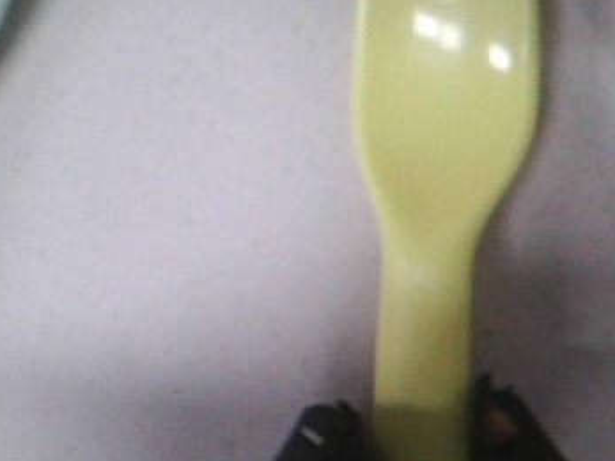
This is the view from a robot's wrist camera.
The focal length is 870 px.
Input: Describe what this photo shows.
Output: A glossy yellow-green utensil lies on a pale, faintly speckled surface, with its top end cut off by the edge of the photo. Dark gripper fingers sit on either side of its handle at the bottom. A bit of something blue-green shows in the top left corner.
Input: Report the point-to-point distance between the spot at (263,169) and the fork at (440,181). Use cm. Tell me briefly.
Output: They're about 2.9 cm apart.
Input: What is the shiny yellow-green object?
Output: An eating utensil, with its tip out of view
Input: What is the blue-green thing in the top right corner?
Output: The blue-green thing is in the top left corner, and too little of it shows to say what it is.
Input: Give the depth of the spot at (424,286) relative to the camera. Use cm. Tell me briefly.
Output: Depth: 11.1 cm.
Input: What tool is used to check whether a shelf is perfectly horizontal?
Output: A spirit level
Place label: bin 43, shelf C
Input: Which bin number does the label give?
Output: Bin 43
